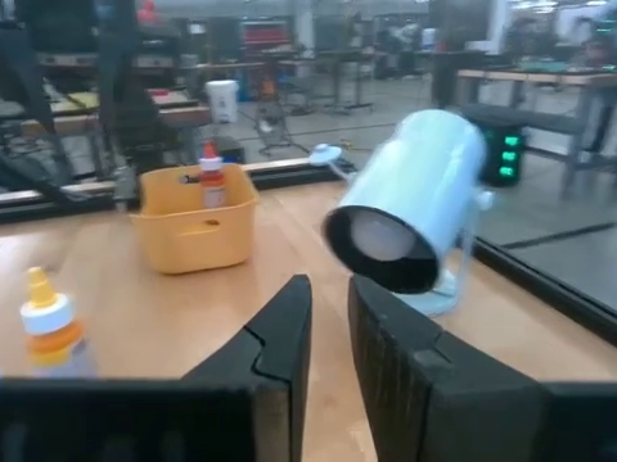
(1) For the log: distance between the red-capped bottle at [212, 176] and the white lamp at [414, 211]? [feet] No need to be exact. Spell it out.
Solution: one foot
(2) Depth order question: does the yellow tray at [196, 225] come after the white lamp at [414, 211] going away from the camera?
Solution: yep
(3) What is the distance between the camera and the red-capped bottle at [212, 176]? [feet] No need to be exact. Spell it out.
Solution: two feet
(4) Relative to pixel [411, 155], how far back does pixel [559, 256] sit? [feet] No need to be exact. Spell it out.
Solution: six feet
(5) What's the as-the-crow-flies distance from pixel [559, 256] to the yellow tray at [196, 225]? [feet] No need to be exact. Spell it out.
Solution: seven feet
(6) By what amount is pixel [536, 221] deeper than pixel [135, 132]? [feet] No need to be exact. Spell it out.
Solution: six feet
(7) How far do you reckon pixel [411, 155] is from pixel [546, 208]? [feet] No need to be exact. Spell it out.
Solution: nine feet
